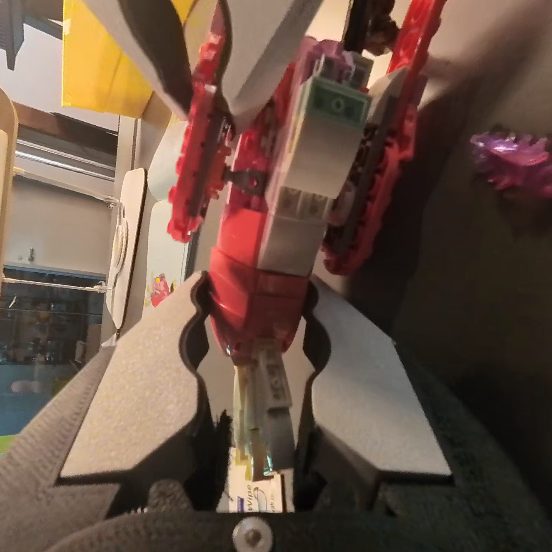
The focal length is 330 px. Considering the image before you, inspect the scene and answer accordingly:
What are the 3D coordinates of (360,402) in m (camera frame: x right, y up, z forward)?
(0.019, -0.030, 0.075)

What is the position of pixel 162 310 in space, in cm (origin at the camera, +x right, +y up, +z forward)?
(-3.7, -1.2, 10.5)

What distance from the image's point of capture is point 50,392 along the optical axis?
458.8 centimetres

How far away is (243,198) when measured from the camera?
0.355ft

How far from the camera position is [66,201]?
3.81 meters

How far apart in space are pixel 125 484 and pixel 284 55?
0.306 ft

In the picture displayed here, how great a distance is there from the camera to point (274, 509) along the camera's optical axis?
14.5 cm

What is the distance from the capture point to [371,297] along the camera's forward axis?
0.412 ft

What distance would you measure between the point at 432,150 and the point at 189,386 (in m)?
0.10

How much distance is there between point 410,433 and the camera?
0.07m

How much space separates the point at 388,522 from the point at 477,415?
55mm

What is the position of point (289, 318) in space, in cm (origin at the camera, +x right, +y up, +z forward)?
(0.4, -1.6, 11.4)

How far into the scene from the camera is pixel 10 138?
16.49 inches

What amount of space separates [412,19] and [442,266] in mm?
71

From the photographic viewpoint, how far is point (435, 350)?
10.3 cm

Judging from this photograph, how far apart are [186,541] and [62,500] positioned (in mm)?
25

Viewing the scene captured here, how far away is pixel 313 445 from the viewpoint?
2.73 inches
